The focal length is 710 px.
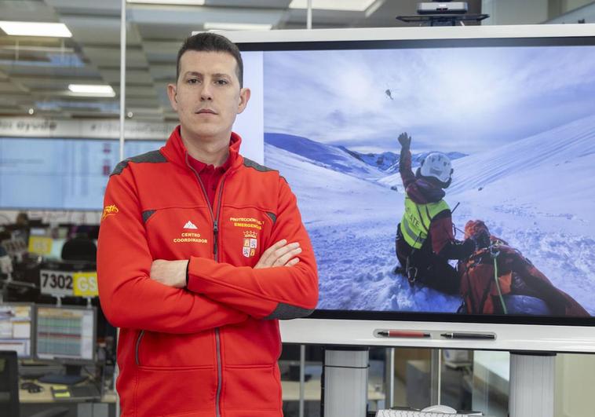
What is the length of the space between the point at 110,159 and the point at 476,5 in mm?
10535

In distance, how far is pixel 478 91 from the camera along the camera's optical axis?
230 cm

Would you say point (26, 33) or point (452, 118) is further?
point (26, 33)

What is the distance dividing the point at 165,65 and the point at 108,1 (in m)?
2.33

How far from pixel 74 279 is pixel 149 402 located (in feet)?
9.04

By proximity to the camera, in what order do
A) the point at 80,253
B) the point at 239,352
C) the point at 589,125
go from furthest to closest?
the point at 80,253 → the point at 589,125 → the point at 239,352

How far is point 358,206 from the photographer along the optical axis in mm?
2350

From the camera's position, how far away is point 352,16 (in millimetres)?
3855

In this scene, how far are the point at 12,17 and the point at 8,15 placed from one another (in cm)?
9

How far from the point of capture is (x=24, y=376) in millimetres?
4555

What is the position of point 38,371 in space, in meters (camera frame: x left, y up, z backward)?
(1.68, -1.06, -4.61)

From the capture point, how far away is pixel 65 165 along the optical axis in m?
12.6

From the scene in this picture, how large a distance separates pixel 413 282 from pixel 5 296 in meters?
4.24

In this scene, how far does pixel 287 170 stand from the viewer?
7.86 feet

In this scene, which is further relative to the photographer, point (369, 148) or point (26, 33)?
point (26, 33)

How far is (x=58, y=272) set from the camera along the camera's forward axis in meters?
4.43

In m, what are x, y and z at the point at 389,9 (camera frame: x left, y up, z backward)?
(-0.44, 0.94, -3.36)

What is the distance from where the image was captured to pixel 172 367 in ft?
5.62

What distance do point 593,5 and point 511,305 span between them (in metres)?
1.65

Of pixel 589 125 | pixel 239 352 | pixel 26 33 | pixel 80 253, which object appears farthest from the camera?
pixel 26 33

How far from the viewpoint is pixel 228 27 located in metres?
6.37

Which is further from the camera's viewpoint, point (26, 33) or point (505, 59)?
point (26, 33)

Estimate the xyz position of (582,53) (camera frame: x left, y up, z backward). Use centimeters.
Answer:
(-90, 49, -224)
